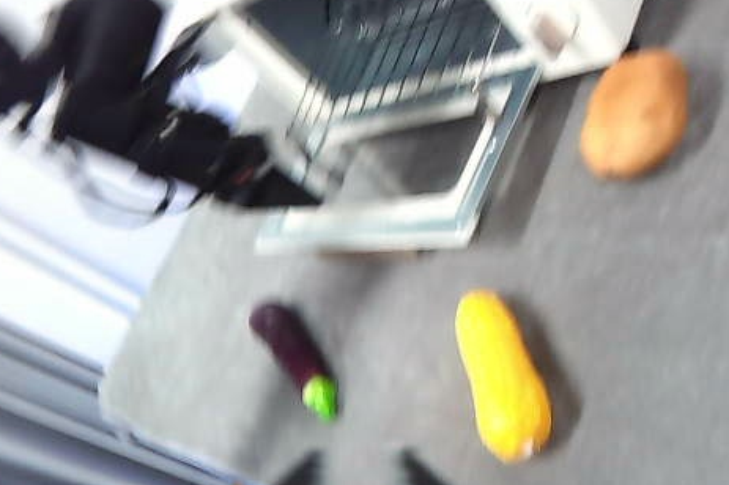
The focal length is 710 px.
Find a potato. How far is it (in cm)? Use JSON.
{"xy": [633, 114], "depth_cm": 45.9}
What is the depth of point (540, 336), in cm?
49.6
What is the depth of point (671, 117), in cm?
45.7
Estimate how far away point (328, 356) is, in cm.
64.9
